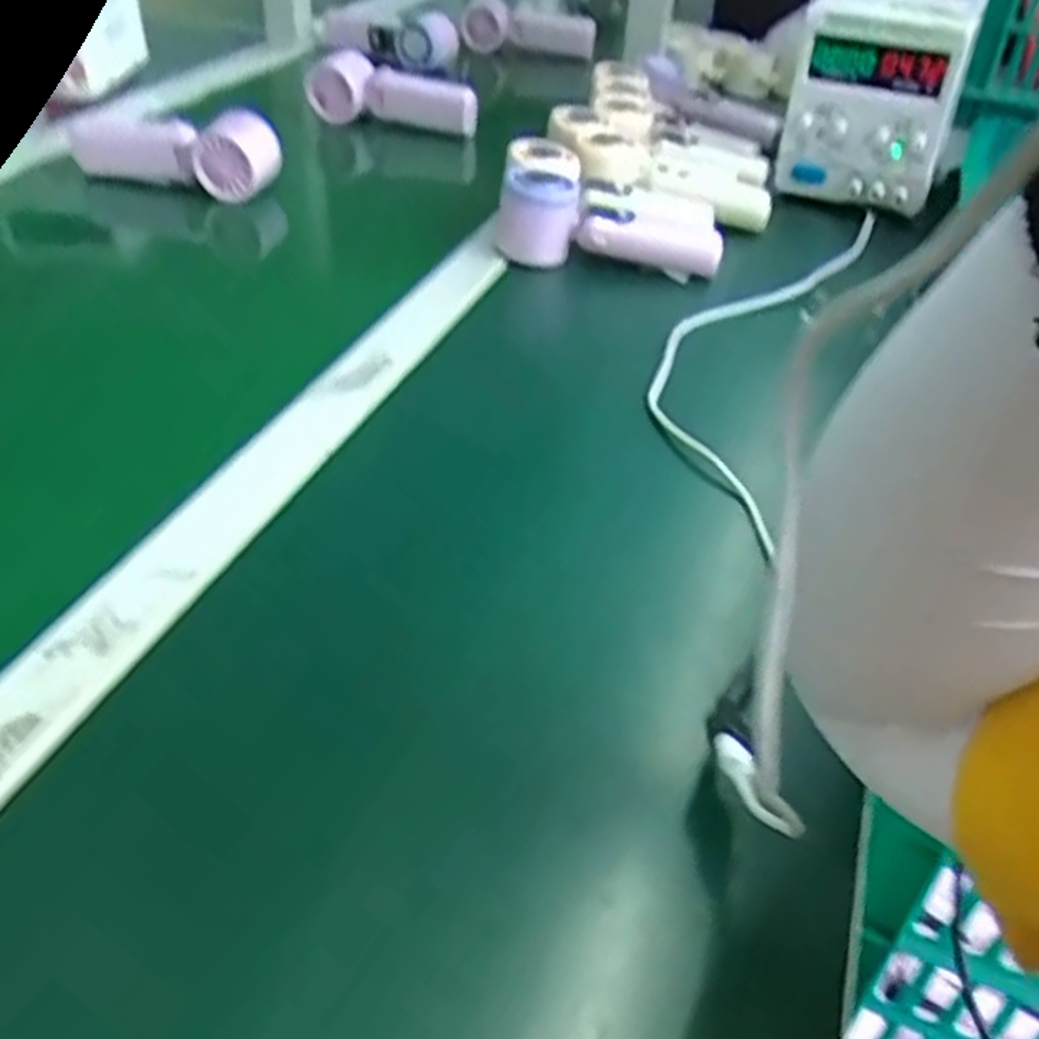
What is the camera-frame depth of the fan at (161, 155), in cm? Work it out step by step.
Opposite edges: (75, 162), (283, 152)
Physical size across the line of sight ≈ 17.3 cm
Size in the image = sqrt((283 - 75)^2 + (162 - 152)^2) = 208 px
Focal length ≈ 1000 px
Distance from the camera = focal length * physical size / size in the image = 1000 * 17.3 / 208 = 83.2 cm
